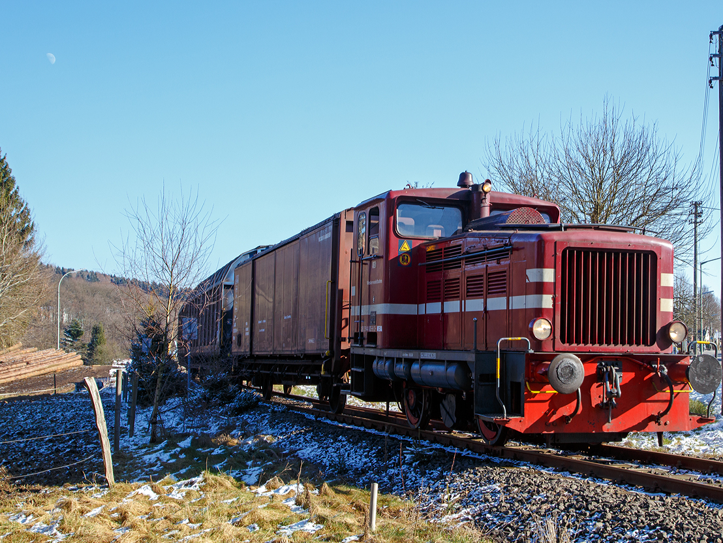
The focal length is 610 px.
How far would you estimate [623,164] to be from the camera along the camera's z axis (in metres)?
16.7

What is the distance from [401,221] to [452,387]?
8.81 ft

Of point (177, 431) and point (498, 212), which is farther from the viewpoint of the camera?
point (177, 431)

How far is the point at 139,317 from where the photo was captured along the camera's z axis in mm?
13447

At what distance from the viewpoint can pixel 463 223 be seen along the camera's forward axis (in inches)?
356

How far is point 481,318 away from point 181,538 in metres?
4.16

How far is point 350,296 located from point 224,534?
518cm

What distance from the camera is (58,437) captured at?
12.6m

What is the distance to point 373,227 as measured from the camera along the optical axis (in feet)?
30.8

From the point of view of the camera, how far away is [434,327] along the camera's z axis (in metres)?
8.63

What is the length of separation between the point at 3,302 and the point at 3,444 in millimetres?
15505

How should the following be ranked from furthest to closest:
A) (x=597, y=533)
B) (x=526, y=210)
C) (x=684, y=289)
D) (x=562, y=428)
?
1. (x=684, y=289)
2. (x=526, y=210)
3. (x=562, y=428)
4. (x=597, y=533)

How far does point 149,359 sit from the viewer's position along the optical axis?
14.4 metres

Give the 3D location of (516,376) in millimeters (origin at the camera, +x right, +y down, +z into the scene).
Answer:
(1670, 1132, 6545)

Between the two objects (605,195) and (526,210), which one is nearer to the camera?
(526,210)

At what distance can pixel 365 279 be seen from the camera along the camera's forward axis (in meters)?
9.63

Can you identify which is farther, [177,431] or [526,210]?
[177,431]

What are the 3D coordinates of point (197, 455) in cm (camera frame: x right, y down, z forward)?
(-269, 300, 1004)

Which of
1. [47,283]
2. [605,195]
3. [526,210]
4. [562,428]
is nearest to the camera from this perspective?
[562,428]

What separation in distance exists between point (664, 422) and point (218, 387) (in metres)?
11.7

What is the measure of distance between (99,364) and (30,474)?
37184 millimetres

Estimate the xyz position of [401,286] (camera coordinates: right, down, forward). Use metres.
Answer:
(0.58, 0.22, 8.87)

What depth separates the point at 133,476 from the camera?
9.08 metres
